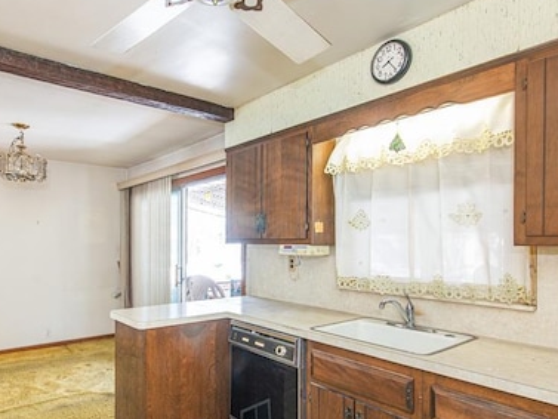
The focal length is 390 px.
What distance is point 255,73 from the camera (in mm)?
2770

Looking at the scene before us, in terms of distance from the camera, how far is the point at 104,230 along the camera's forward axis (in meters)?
5.24

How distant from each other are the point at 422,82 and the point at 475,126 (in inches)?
15.1

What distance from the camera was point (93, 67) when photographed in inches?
97.7

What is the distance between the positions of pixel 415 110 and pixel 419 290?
3.15 feet

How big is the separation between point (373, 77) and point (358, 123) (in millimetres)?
269

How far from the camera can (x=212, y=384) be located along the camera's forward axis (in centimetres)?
240

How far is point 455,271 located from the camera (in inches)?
82.7

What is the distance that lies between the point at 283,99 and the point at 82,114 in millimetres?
1745

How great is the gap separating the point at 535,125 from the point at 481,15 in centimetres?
67

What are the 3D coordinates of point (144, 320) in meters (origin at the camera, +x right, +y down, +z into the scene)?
(-0.80, 0.66, 2.15)

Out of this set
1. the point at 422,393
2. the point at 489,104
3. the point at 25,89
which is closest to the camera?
the point at 422,393

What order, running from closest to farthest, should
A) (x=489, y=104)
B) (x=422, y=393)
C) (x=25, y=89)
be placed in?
(x=422, y=393), (x=489, y=104), (x=25, y=89)

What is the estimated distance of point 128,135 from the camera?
3.93m

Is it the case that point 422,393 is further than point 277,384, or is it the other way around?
point 277,384

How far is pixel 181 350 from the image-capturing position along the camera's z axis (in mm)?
2271

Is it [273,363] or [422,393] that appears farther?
[273,363]

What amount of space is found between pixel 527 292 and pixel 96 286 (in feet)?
16.2

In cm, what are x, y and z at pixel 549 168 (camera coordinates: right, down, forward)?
(103, -15, 169)

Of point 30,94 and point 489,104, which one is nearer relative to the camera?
point 489,104

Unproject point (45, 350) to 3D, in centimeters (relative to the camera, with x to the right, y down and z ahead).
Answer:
(-298, 178, 442)

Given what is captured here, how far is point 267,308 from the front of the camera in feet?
8.84

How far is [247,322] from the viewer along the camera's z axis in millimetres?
2368
